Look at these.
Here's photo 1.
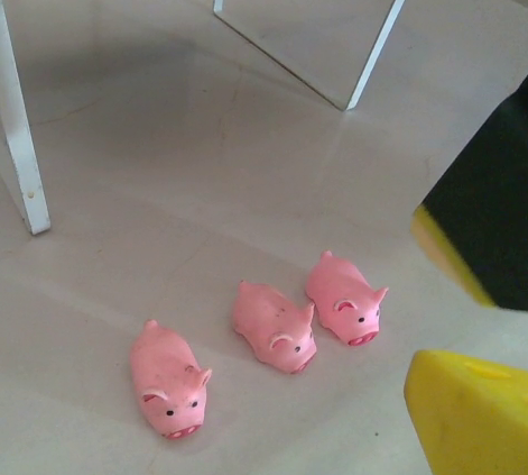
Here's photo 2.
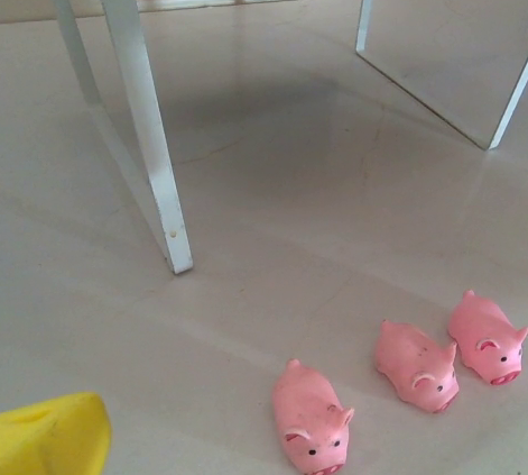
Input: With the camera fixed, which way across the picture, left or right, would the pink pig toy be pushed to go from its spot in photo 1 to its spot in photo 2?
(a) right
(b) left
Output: (a)
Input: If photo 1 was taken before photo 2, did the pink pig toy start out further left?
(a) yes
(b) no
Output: (a)
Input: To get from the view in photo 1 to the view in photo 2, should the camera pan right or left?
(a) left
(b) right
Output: (a)
